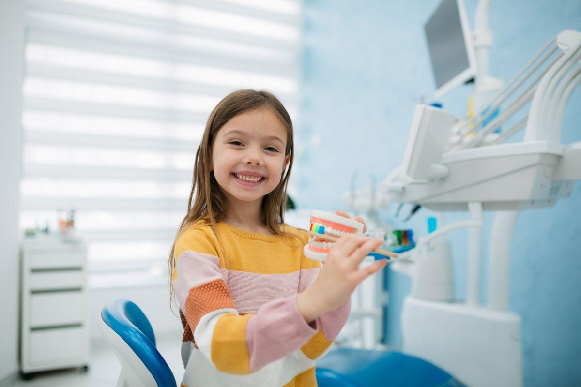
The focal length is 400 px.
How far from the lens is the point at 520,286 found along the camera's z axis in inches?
70.1

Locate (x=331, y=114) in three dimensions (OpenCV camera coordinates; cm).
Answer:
(36, -69, 347)

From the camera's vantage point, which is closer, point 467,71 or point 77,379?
point 467,71

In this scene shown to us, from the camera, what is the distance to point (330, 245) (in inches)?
24.4

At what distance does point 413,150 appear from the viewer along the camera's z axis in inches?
43.1

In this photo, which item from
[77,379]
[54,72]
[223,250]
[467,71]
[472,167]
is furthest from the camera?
[54,72]

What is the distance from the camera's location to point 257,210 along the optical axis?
973mm

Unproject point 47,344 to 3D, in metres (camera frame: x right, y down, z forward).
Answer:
(-1.41, 0.88, 2.31)

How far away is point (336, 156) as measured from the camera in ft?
11.0

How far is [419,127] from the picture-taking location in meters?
1.09

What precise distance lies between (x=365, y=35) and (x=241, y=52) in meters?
1.44

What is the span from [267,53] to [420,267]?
3.15 meters

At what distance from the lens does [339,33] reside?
3.38 metres

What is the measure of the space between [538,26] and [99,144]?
3.09m

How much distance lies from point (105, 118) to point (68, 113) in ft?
0.89

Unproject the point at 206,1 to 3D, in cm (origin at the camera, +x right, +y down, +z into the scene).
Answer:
(-80, -182, 375)

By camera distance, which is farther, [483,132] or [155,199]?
[155,199]

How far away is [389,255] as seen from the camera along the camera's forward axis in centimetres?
59

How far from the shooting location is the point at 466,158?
116cm

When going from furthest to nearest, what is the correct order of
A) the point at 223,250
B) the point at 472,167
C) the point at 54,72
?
the point at 54,72 → the point at 472,167 → the point at 223,250

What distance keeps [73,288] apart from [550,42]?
2.59 metres

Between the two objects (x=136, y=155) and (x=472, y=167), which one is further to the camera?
(x=136, y=155)

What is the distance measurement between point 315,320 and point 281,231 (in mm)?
391
